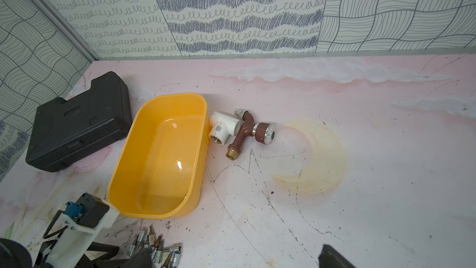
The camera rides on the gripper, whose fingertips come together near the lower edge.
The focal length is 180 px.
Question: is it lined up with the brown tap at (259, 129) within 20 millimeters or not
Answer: no

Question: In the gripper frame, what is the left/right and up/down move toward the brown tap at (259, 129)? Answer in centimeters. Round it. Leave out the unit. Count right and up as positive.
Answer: (5, -3)

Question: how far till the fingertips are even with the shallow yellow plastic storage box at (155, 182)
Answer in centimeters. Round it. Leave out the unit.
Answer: 25

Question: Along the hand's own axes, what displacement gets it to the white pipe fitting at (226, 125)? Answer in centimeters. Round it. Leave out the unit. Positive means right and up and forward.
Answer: (-2, -3, 29)

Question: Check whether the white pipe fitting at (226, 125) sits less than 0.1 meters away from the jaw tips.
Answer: no

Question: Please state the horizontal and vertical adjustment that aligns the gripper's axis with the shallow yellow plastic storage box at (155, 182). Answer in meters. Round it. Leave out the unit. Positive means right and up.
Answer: (-0.17, -0.13)

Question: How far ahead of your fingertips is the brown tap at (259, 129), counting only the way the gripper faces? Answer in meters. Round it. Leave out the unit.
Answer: 0.26

